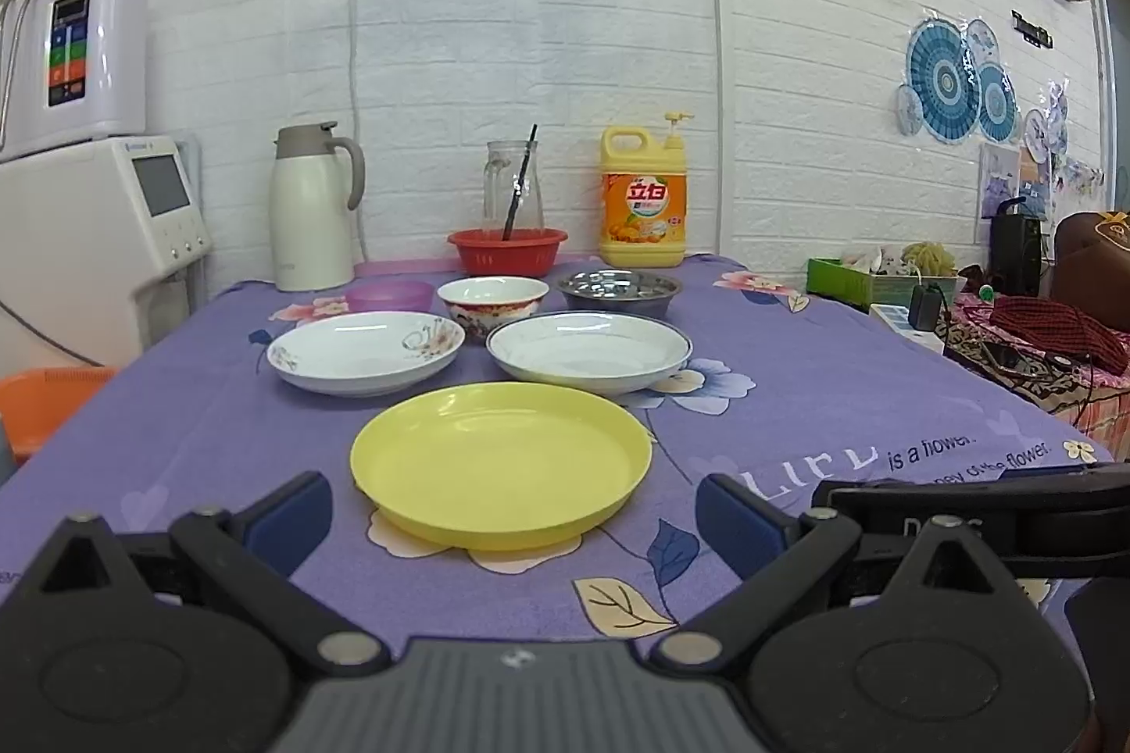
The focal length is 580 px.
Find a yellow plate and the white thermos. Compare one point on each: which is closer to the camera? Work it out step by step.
Yellow plate: pixel (500, 462), depth: about 35.7 cm
White thermos: pixel (310, 208), depth: about 80.8 cm
Compare the depths: 35.7 < 80.8
Closer to the camera: yellow plate
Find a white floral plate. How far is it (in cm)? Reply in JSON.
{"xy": [366, 353], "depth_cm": 54.4}
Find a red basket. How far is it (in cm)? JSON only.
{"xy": [506, 249], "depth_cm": 82.3}
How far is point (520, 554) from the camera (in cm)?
27.5
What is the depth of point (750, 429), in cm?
38.8
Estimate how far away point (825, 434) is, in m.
0.370
